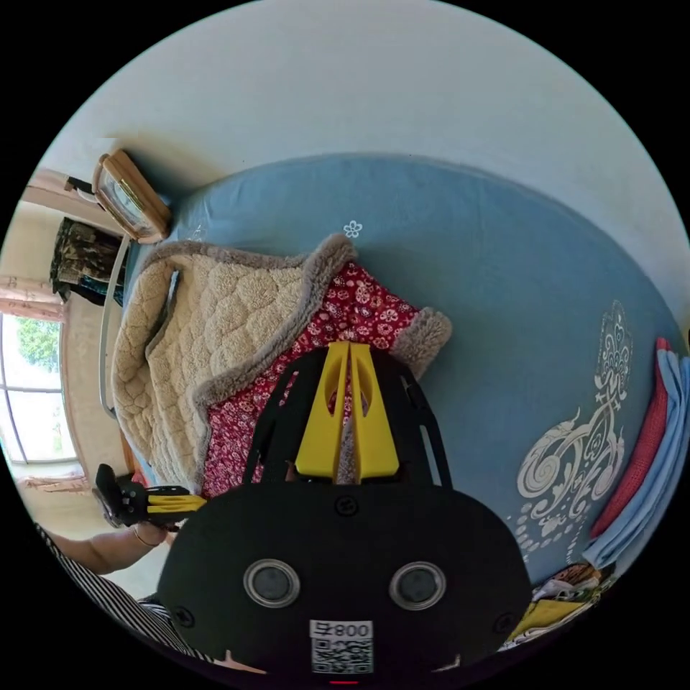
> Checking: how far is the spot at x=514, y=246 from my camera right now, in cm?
14.3 cm
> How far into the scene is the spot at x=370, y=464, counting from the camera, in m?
0.062 m
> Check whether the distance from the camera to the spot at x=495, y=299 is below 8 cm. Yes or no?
no
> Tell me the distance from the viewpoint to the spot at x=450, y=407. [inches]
6.6 in
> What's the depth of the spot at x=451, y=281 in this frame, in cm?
16.5 cm
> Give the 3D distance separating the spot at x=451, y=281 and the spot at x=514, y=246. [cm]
8.3 cm
